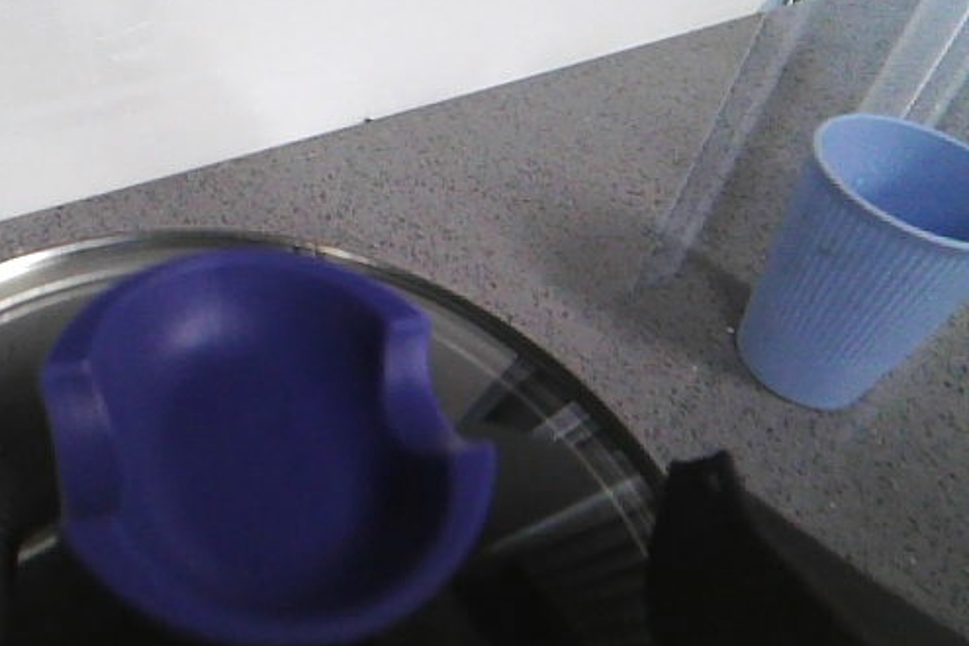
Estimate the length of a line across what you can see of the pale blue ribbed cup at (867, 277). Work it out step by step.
True size ≈ 12.2 cm
Opposite edges: (816, 408), (927, 127)
Size in pixels = √((927 - 816)² + (408 - 127)²) = 302 px
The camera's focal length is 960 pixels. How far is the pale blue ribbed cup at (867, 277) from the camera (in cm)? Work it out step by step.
Depth = focal length · true size / size in pixels = 960 · 12.2 / 302 = 38.8 cm
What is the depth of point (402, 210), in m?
0.465
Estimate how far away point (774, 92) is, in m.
0.601
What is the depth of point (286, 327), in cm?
14.6
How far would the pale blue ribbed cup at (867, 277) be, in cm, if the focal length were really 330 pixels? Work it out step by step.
Depth = focal length · true size / size in pixels = 330 · 12.2 / 302 = 13.3 cm
